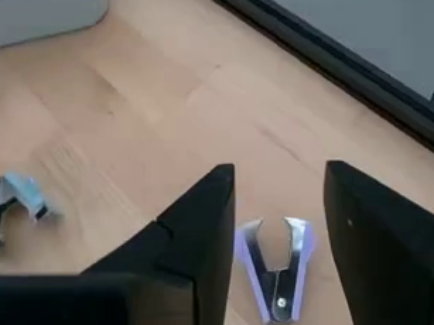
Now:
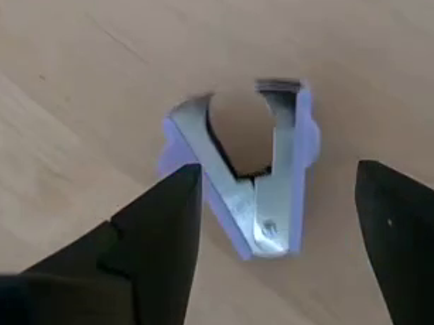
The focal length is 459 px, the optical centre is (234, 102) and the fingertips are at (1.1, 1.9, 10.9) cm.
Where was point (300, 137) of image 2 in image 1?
[304, 244]
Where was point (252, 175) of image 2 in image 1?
[275, 272]
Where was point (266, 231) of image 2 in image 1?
[279, 305]
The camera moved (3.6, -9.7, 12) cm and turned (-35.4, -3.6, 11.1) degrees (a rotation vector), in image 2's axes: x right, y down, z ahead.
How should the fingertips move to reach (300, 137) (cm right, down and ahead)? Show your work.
Same point in image 1: (304, 244)
Lens distortion: small
With the camera's turn undone = (304, 244) rotated by (35.4, 3.6, -11.1) degrees = (334, -67)
Disparity in y = -67 - 137 = -204 px
Pixels from centre = -67 - 102 = -169 px
Depth = (focal length * move down - pixels from centre * move ahead) / disparity = (459 * (-9.7) - (-169) * 12) / (-204) = (-4452.3 - (-2028)) / (-204) = -2424.3 / (-204) = 11.9 cm
Right of the camera = (x - centre x) * depth / focal length = (300 - 234) * 11.9 / 459 = 1.7 cm
Down from the camera = (y - centre y) * depth / focal length = (137 - 102) * 11.9 / 459 = 0.9 cm
Offset = (right, down, depth) - fingertips = (1.7, 0.9, 11.9) - (1.1, 1.9, 10.9) = (0.6, -1.0, 1.0) cm
Between the fingers? maybe
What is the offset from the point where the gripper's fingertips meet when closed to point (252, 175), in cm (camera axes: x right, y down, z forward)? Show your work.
Same point in image 1: (275, 272)
Lens distortion: small
With the camera's turn undone = (275, 272) rotated by (35.4, 3.6, -11.1) degrees = (307, -34)
Disparity in y = -34 - 175 = -209 px
Pixels from centre = -34 - 102 = -136 px
Depth = (focal length * move down - pixels from centre * move ahead) / disparity = (459 * (-9.7) - (-136) * 12) / (-209) = (-4452.3 - (-1632)) / (-209) = -2820.3 / (-209) = 13.5 cm
Right of the camera = (x - centre x) * depth / focal length = (252 - 234) * 13.5 / 459 = 0.5 cm
Down from the camera = (y - centre y) * depth / focal length = (175 - 102) * 13.5 / 459 = 2.1 cm
Offset = (right, down, depth) - fingertips = (0.5, 2.1, 13.5) - (1.1, 1.9, 10.9) = (-0.6, 0.2, 2.6) cm
Between the fingers? no
